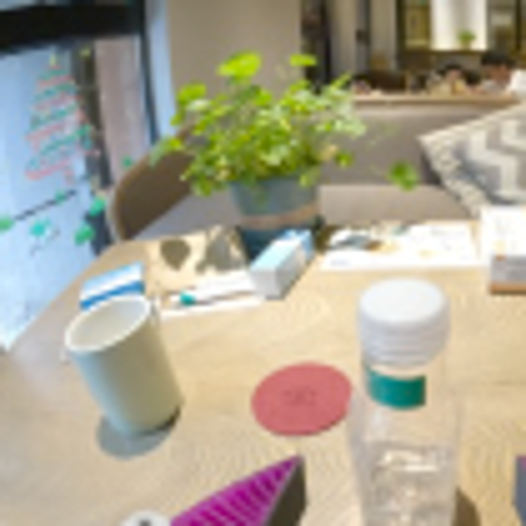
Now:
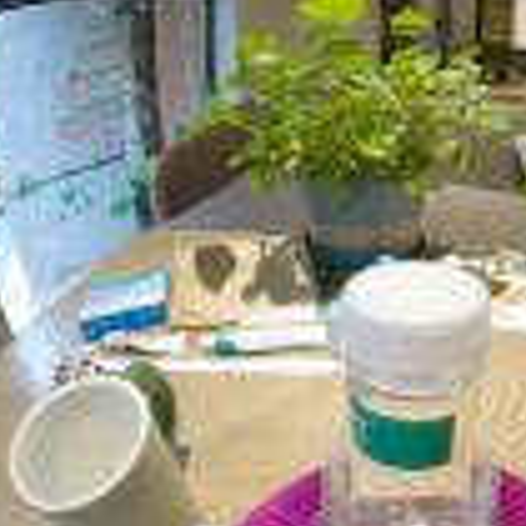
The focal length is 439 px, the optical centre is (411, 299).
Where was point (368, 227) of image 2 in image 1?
[278, 213]
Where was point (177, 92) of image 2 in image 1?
[121, 128]
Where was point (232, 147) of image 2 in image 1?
[180, 168]
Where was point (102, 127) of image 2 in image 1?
[61, 165]
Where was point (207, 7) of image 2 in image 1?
[143, 47]
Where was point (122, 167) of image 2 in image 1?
[78, 202]
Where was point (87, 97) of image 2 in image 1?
[48, 139]
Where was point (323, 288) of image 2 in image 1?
[250, 256]
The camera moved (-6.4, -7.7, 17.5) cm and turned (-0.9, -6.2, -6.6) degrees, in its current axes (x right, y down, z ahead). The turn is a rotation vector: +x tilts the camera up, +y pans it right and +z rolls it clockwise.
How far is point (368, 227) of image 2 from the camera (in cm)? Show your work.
Same point in image 1: (278, 213)
Lens distortion: too large to triangulate
Depth: about 42.6 cm
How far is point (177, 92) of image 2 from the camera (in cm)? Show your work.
Same point in image 1: (121, 128)
Lens distortion: too large to triangulate
Depth: about 136.4 cm
